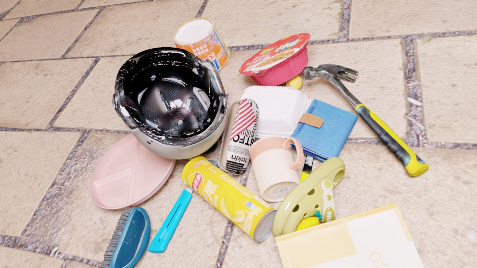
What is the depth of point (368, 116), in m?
0.694
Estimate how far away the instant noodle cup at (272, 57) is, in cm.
84.3
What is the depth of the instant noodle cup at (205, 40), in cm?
98.5
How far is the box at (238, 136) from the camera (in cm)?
73.9
